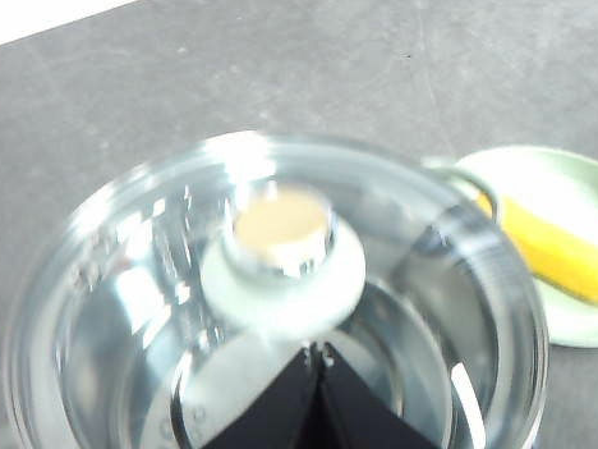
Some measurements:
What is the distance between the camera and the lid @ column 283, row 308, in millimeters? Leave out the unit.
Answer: 227
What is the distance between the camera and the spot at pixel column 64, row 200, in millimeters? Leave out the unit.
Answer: 523
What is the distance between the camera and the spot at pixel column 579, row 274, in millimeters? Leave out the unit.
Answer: 424
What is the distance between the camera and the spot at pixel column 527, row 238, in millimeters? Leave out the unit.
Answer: 429
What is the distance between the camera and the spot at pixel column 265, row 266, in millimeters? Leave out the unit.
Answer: 220
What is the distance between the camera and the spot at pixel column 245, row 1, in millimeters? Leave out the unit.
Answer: 739
